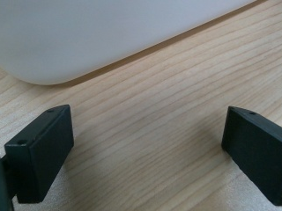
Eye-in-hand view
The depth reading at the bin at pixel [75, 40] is 9 centimeters.
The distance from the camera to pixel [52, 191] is 9 centimeters.
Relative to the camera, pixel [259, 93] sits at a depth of 12 centimeters.
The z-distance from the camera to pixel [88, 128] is 11 centimeters.
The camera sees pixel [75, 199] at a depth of 9 centimeters.
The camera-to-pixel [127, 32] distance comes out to 10 centimeters.
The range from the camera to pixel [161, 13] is 11 centimeters.
